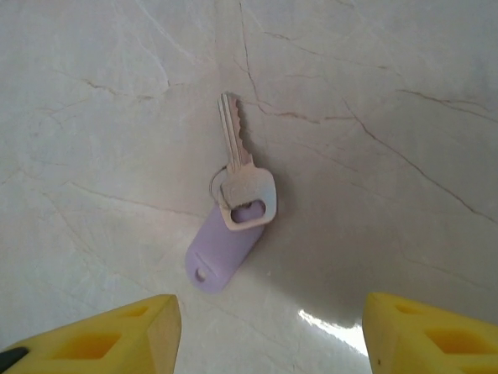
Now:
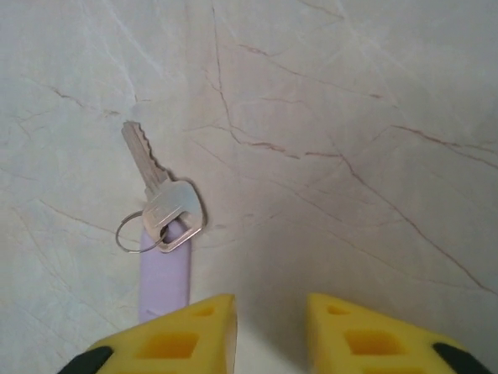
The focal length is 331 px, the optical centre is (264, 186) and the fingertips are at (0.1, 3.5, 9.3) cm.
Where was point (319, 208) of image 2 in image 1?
[338, 163]
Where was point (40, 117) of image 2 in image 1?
[73, 107]
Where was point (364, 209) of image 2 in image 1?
[376, 159]
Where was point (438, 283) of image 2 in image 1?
[439, 213]
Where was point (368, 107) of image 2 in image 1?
[376, 76]
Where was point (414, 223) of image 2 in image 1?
[418, 166]
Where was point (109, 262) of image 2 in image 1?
[144, 232]
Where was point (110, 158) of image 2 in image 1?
[144, 138]
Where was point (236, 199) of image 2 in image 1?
[265, 162]
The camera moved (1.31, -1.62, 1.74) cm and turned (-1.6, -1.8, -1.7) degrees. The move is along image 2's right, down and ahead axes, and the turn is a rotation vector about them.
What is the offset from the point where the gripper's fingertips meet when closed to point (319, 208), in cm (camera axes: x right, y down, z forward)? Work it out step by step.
In image 1: (338, 163)
Lens distortion: small
With the camera's turn undone = (338, 163) rotated by (1.6, 1.8, 1.7) degrees = (350, 156)
Disparity in y = 156 - 208 = -52 px
Pixels from centre = 156 - 186 = -30 px
Depth = (focal length * move down - pixels from centre * move ahead) / disparity = (331 * (-1.62) - (-30) * 1.74) / (-52) = (-536.22 - (-52.2)) / (-52) = -484.02 / (-52) = 9.3 cm
Right of the camera = (x - centre x) * depth / focal length = (319 - 264) * 9.3 / 331 = 1.5 cm
Down from the camera = (y - centre y) * depth / focal length = (208 - 186) * 9.3 / 331 = 0.6 cm
From the fingertips = (right, down, depth) - fingertips = (1.5, 0.6, 9.3) - (0.1, 3.5, 9.3) = (1.4, -2.9, 0.0) cm
Would closing now pinch that exact spot? no
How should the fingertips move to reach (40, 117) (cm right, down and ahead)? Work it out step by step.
In image 1: (73, 107)
Lens distortion: small
With the camera's turn undone = (73, 107) rotated by (1.6, 1.8, 1.7) degrees = (88, 93)
Disparity in x = 88 - 40 = 48 px
Pixels from centre = 88 - 264 = -176 px
Depth = (focal length * move right - pixels from centre * move ahead) / disparity = (331 * 1.31 - (-176) * 1.74) / 48 = (433.61 - (-306.24)) / 48 = 739.85 / 48 = 15.4 cm
Right of the camera ~ -10.6 cm
Down from the camera ~ -3.2 cm
From the fingertips = (right, down, depth) - fingertips = (-10.6, -3.2, 15.4) - (0.1, 3.5, 9.3) = (-10.7, -6.7, 6.1) cm
Would closing now pinch that exact spot? no
